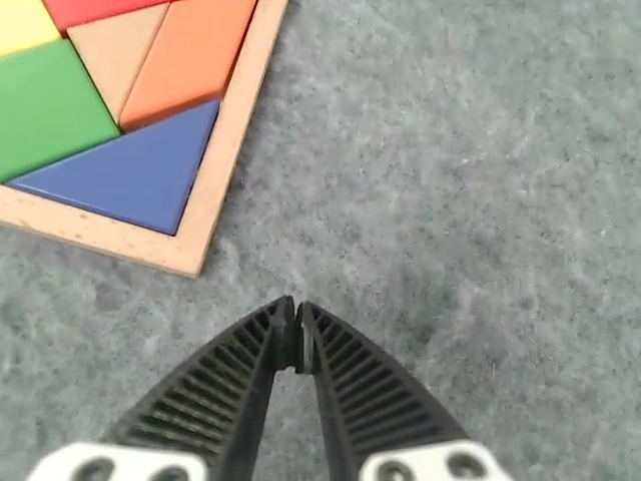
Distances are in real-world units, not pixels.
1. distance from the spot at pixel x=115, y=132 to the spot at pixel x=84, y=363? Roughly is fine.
That's roughly 7 cm.
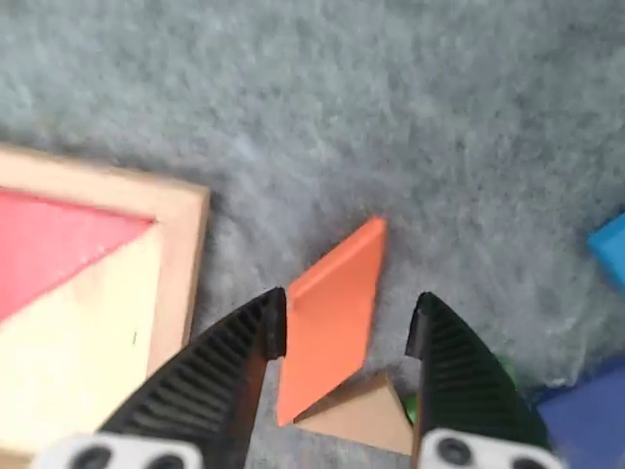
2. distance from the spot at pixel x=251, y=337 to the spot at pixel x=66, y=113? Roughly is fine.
That's roughly 8 cm.
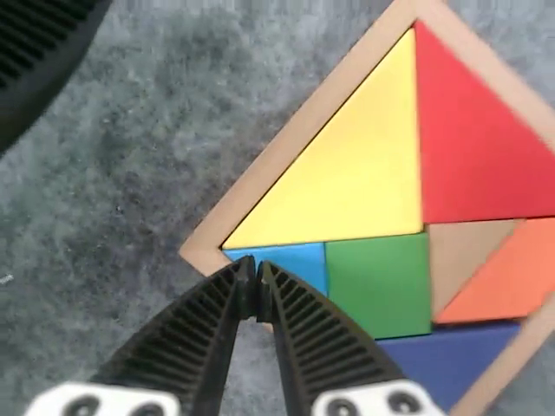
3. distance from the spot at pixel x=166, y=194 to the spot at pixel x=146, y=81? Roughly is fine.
That's roughly 4 cm.
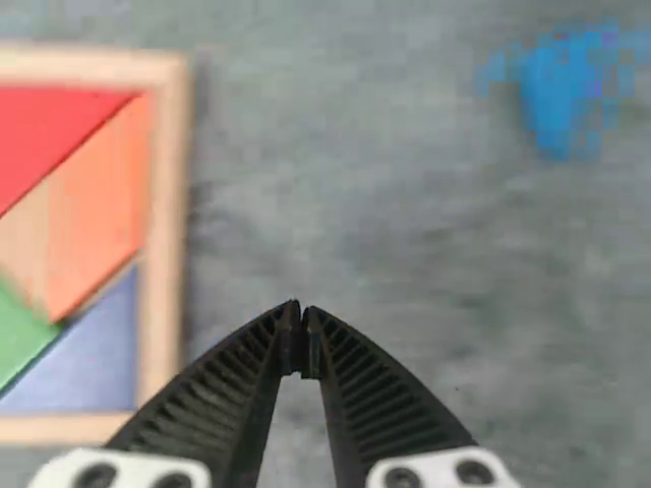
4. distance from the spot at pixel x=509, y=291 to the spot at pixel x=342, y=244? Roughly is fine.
That's roughly 6 cm.
